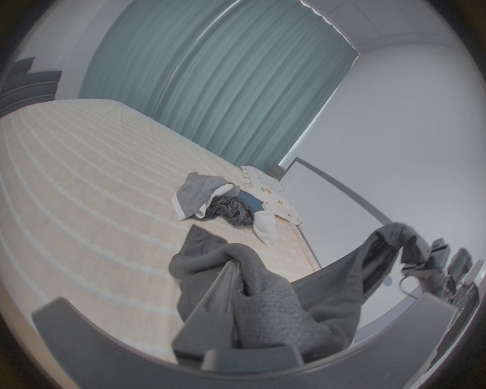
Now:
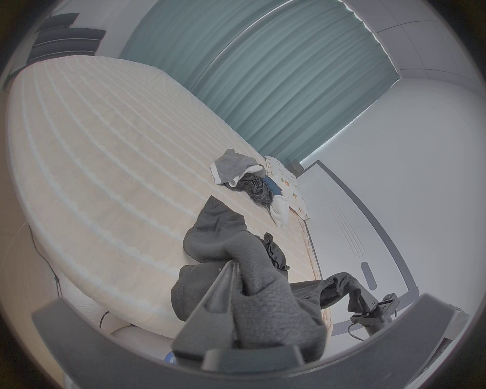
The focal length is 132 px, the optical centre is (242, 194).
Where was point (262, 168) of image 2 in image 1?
[233, 186]
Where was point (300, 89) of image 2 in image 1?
[262, 89]
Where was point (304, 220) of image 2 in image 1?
[297, 225]
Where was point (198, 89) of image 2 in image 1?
[160, 113]
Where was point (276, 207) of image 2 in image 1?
[260, 225]
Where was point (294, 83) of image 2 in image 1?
[255, 85]
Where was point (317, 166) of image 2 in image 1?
[297, 164]
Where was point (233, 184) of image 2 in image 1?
[201, 214]
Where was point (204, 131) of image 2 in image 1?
[165, 158]
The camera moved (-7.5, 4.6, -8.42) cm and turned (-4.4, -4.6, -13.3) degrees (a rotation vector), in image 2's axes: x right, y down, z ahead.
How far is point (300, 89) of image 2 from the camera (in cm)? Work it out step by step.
Match in image 1: (262, 89)
Lens distortion: too large to triangulate
Estimated depth ≈ 121.0 cm
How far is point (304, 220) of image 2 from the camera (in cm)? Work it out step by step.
Match in image 1: (297, 225)
Lens distortion: too large to triangulate
Estimated depth ≈ 99.4 cm
